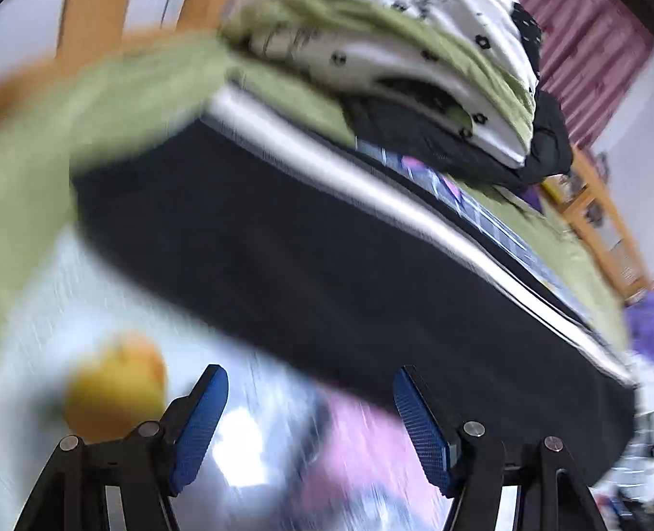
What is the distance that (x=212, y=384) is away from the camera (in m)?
0.098

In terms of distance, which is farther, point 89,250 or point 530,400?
point 530,400

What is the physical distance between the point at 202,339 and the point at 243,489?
80 millimetres

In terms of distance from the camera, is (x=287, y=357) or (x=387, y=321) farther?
(x=387, y=321)

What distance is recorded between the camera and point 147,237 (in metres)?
0.160

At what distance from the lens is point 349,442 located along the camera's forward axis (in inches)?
5.60

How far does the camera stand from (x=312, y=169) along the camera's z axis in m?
0.259

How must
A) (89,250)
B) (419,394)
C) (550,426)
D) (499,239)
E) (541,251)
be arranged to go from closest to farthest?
(419,394) < (89,250) < (550,426) < (499,239) < (541,251)

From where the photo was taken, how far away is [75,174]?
0.158m

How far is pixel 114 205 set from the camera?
16.1 cm

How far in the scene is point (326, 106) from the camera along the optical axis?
41.8 centimetres

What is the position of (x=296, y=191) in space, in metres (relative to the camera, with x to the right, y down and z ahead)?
(-0.023, -0.059, 0.229)

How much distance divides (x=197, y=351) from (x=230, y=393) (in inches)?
1.10

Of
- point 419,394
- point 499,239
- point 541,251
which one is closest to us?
point 419,394

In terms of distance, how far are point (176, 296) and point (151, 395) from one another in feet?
0.188

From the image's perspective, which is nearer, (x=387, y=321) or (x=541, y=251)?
(x=387, y=321)

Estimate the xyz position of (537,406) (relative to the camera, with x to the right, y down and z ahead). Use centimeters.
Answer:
(20.3, 12.7, 20.6)

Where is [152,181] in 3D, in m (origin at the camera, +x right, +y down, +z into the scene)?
(-0.127, -0.065, 0.186)

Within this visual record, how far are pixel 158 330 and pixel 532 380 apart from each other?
319 mm

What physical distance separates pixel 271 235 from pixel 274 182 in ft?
0.179

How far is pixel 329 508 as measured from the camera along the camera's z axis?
114 millimetres

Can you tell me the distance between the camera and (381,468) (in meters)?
0.139

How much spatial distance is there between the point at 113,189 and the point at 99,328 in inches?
4.20
